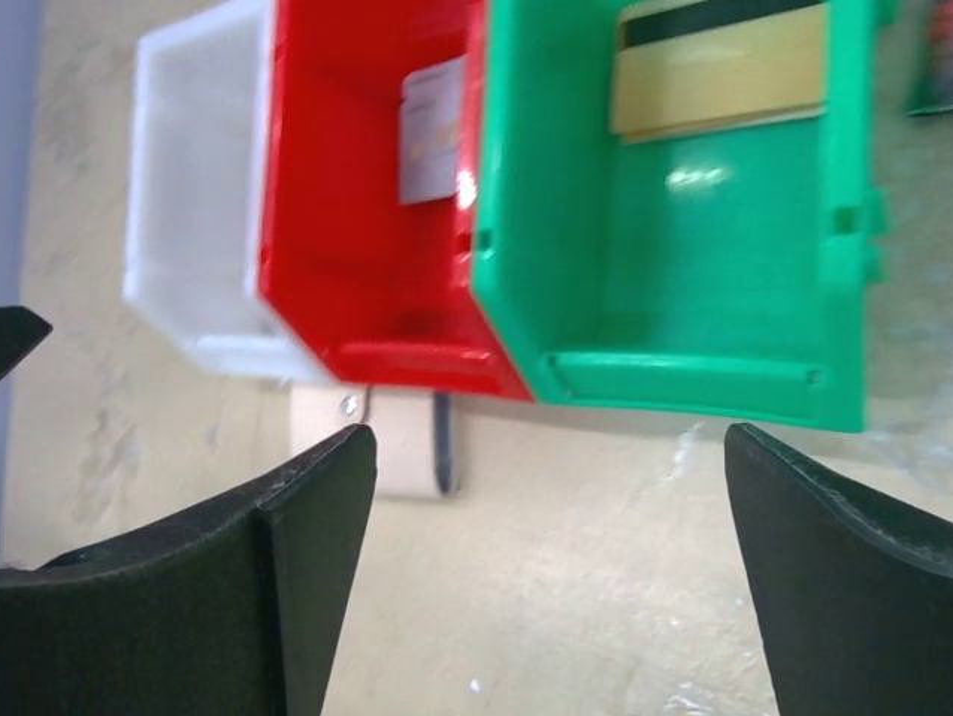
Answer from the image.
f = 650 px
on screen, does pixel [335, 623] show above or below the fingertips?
In the camera image, pixel [335, 623] is below the fingertips.
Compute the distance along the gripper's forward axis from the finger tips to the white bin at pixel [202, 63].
Approx. 264 millimetres.
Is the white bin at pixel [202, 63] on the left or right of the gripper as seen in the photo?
Left, I think.
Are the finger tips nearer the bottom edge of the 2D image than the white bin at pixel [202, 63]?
Yes.
